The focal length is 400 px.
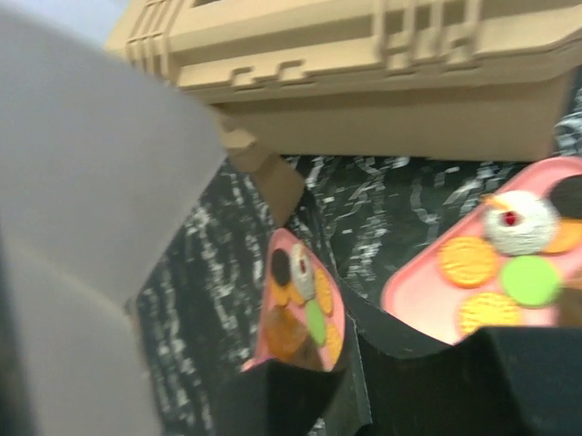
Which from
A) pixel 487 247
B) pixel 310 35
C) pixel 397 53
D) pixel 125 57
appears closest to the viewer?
pixel 397 53

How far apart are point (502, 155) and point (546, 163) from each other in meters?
0.037

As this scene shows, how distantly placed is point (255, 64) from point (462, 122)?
0.181 m

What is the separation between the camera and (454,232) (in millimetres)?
377

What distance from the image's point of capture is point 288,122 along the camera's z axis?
41.8cm

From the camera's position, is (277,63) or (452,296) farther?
(452,296)

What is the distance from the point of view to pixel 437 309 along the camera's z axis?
0.362 metres

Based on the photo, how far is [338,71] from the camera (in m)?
0.291

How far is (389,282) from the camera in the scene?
38.4 cm

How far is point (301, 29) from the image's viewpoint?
290 millimetres

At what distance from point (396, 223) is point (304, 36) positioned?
8.36 inches

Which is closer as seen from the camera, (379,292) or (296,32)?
(296,32)

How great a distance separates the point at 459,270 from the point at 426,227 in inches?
2.33

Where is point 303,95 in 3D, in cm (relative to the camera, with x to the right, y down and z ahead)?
(1.0, -10.2, 33.0)

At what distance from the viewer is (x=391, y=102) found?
33.9 cm

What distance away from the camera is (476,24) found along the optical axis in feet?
0.753

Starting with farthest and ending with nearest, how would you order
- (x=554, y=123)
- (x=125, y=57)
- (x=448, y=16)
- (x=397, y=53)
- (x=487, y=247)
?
(x=125, y=57)
(x=487, y=247)
(x=554, y=123)
(x=397, y=53)
(x=448, y=16)

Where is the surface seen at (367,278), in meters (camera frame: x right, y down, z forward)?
(0.078, 0.062, 0.408)

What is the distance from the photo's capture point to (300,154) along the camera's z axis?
0.500 m

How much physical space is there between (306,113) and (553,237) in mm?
242

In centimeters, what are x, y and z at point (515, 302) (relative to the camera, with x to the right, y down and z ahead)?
(18.6, 7.1, 33.3)

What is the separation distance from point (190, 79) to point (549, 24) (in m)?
0.274

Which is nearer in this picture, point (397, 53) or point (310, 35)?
point (397, 53)
